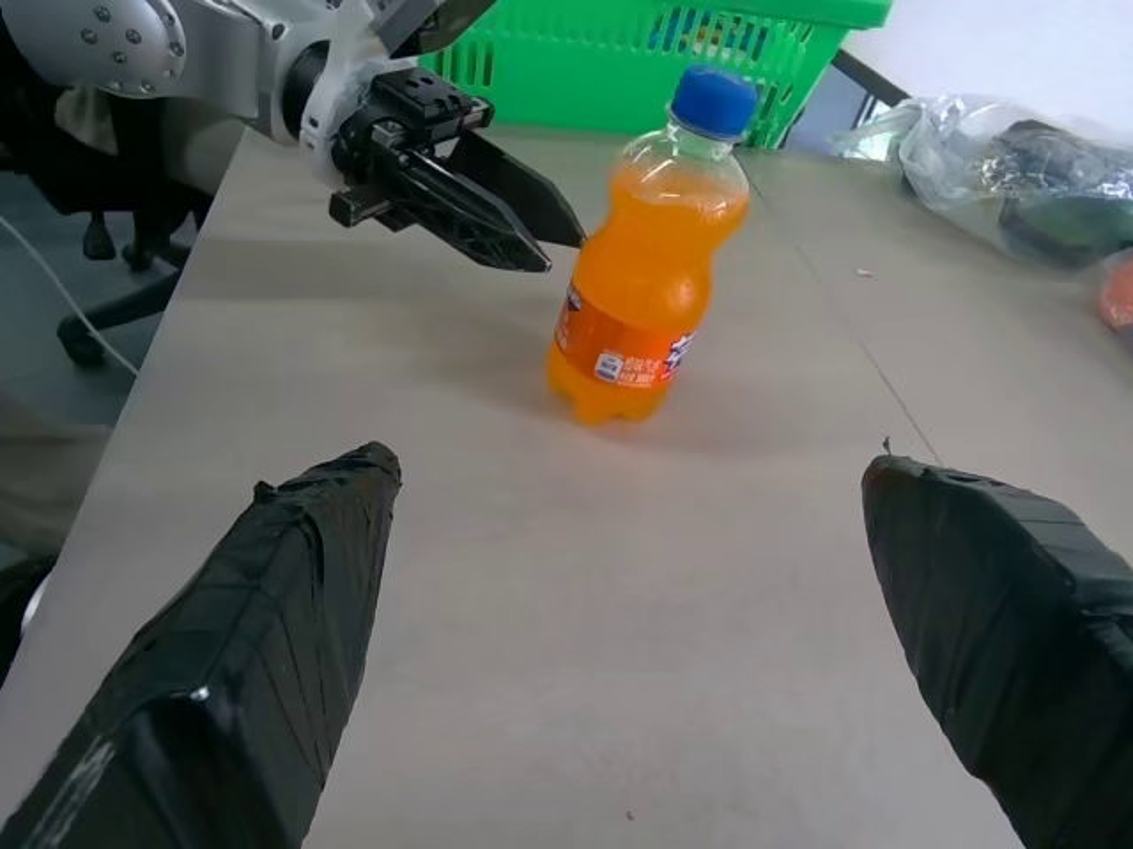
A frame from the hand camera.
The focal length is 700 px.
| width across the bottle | 5 centimetres |
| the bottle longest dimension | 16 centimetres |
